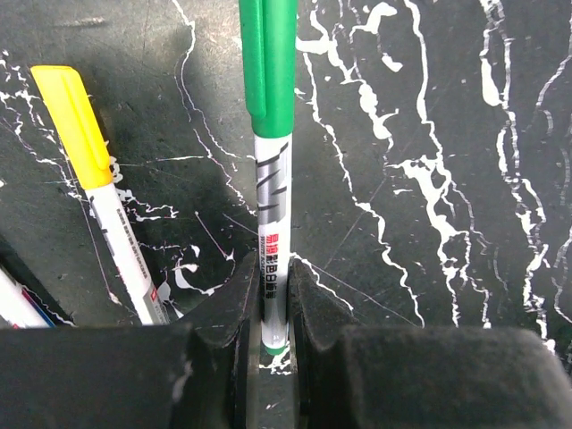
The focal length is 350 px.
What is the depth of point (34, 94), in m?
0.117
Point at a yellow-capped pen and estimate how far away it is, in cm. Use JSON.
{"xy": [60, 84], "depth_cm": 10.9}
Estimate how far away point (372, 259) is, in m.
0.192
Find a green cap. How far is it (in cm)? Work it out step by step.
Location: (266, 20)
Edges: (243, 68), (294, 68)
Span in pixels = 294 − 243 = 51 px
Actual span ≈ 1.1 cm
Depth = focal length × actual span ÷ span in pixels = 350 × 1.1 ÷ 51 = 7.5 cm
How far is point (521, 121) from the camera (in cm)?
19.9
